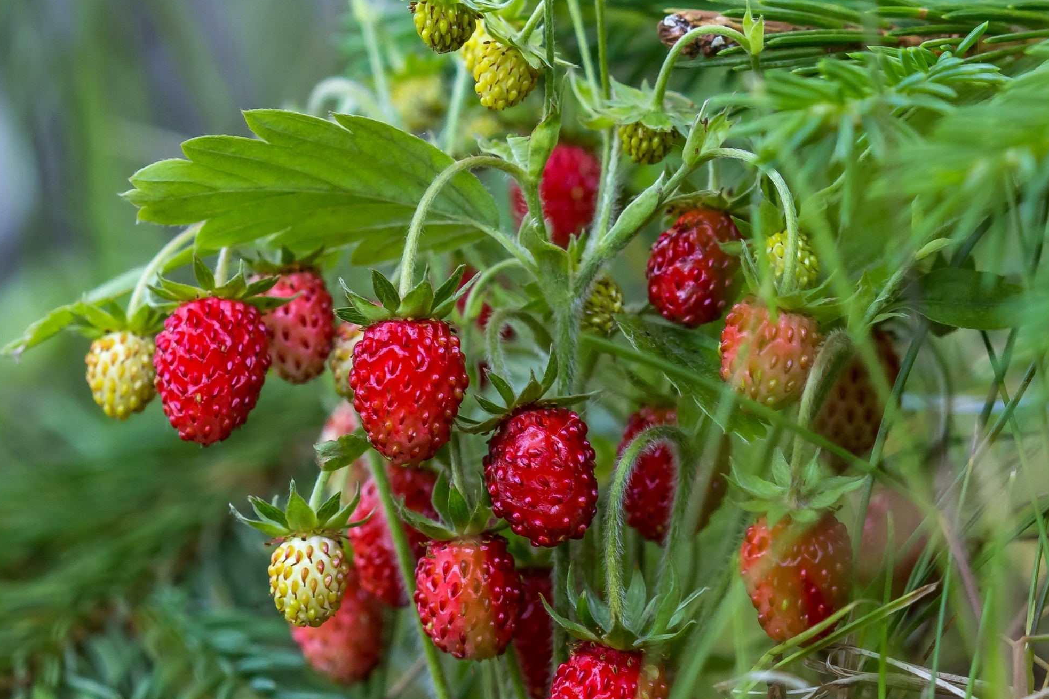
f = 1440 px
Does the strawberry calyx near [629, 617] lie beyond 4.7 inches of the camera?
Yep
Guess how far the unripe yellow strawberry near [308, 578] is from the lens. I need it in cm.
15.3 centimeters
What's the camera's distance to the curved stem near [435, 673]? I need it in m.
0.169 meters
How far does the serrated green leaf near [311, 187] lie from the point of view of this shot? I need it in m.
0.159 meters
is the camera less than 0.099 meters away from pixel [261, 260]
Nope
